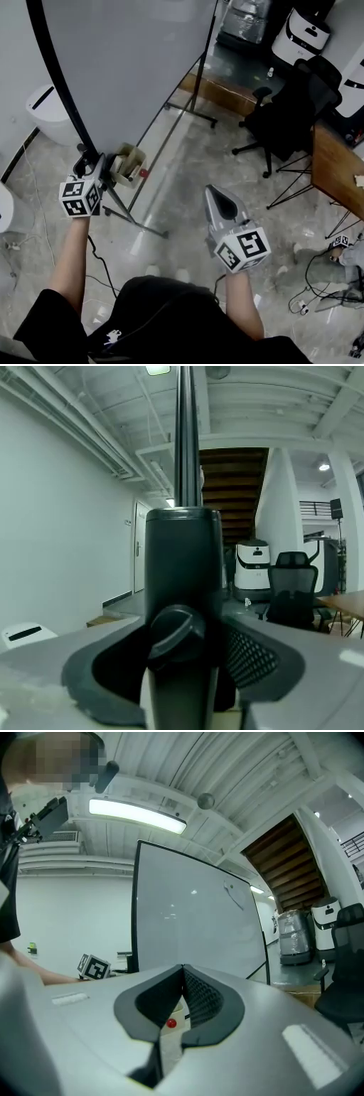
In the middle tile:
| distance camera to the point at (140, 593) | 10 feet |
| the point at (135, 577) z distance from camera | 10 feet |
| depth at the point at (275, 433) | 5 feet |
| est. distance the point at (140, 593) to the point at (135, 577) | 1 foot |
